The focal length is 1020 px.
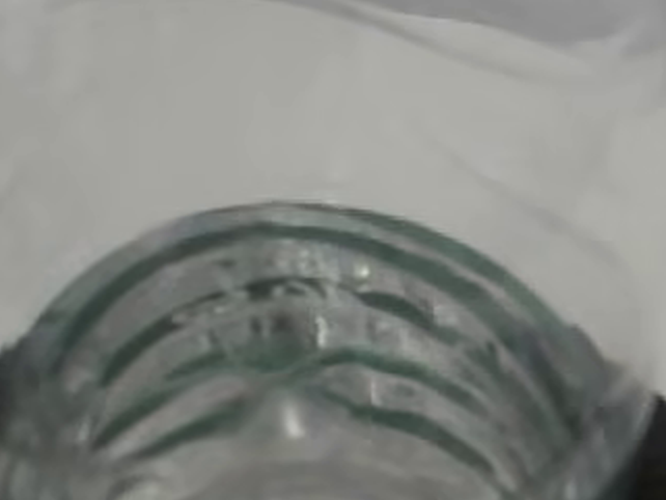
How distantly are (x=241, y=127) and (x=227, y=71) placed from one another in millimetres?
36

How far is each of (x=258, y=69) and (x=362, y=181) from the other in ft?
0.24

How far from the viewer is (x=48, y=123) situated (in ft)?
1.04

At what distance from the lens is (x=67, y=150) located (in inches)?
11.91

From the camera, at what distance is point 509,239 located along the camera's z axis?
262 mm

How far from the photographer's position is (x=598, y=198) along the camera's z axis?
0.894 feet

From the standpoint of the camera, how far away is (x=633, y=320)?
0.769 ft

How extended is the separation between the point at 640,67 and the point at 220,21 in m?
0.15

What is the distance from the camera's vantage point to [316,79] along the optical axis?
0.33 meters

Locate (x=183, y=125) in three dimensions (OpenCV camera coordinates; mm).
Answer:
(-46, -38, 310)

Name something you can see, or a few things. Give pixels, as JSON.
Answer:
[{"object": "bottle", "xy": [287, 395]}]

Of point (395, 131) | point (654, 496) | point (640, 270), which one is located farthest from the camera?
point (395, 131)

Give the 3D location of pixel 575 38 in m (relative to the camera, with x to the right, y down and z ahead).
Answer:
(0.084, -0.073, 0.350)

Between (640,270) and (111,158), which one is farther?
(111,158)

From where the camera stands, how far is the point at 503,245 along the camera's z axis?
26.0 cm

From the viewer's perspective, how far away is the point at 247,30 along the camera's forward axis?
0.36 metres

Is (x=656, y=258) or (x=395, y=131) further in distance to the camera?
(x=395, y=131)

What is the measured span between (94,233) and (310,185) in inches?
2.37
